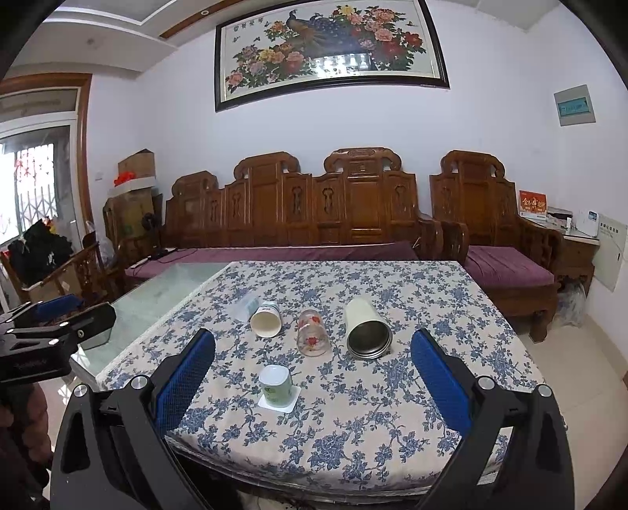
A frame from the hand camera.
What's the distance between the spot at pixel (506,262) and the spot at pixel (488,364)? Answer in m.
About 0.959 metres apart.
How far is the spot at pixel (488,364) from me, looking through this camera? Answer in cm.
Roughly 36.2 centimetres from the viewpoint.
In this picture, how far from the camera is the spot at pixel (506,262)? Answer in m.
That's 0.997 metres.
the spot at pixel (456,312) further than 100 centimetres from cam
No
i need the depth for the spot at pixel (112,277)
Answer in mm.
1521 millimetres or so.
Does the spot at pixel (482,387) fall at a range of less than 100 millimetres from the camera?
Yes
